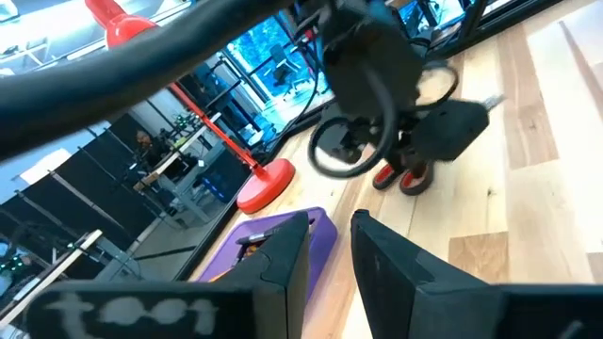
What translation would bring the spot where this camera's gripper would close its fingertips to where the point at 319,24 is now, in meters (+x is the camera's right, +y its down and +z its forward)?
(0.000, -0.114, 0.085)

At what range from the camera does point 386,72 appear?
20.6 cm

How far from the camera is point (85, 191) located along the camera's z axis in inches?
138.31

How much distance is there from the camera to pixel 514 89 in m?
0.380

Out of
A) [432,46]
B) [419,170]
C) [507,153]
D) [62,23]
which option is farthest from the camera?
[62,23]

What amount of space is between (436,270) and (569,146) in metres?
0.295

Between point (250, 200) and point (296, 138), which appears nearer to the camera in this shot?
point (250, 200)

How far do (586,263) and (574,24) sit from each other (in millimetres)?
378

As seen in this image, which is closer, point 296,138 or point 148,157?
point 296,138

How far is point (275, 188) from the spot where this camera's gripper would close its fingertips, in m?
0.508

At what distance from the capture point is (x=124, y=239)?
12.022ft

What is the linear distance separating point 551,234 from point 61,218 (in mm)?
4328

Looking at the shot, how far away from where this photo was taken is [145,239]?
150.05 inches

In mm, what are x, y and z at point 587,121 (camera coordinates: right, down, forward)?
(260, -47, 276)

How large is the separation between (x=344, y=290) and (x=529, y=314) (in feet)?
0.960

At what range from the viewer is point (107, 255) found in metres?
2.706

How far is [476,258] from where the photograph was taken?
24.5 centimetres

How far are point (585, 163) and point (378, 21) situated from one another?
0.698 feet

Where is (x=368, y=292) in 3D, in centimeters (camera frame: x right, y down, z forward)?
(1.8, 3.3, 8.4)

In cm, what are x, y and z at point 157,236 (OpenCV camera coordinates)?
(-179.0, 79.2, 373.0)

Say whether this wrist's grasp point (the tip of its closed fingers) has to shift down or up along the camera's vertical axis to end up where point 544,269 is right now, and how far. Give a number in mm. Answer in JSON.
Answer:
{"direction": "down", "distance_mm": 48}

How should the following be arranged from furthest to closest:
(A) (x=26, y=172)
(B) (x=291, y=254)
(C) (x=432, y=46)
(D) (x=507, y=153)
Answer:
(A) (x=26, y=172) > (C) (x=432, y=46) > (D) (x=507, y=153) > (B) (x=291, y=254)

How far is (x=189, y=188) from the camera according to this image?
11.625ft

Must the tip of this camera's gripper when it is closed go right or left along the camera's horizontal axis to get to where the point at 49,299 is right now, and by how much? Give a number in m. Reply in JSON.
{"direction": "left", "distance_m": 0.039}

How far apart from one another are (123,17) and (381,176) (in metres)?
0.589

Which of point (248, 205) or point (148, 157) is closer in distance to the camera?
point (248, 205)

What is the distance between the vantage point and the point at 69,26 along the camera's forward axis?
371.8 centimetres
